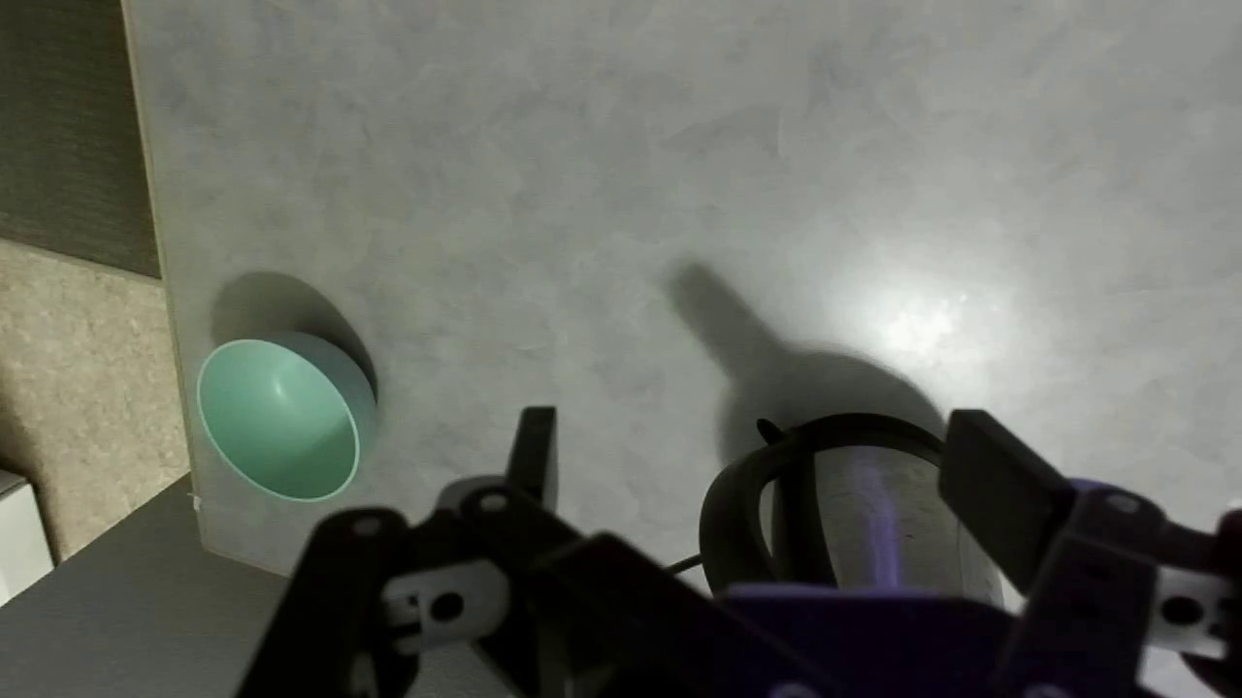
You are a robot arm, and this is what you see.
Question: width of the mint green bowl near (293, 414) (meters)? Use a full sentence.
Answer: To fit around the mint green bowl near (293, 414), the fingers should spread 0.147 m.

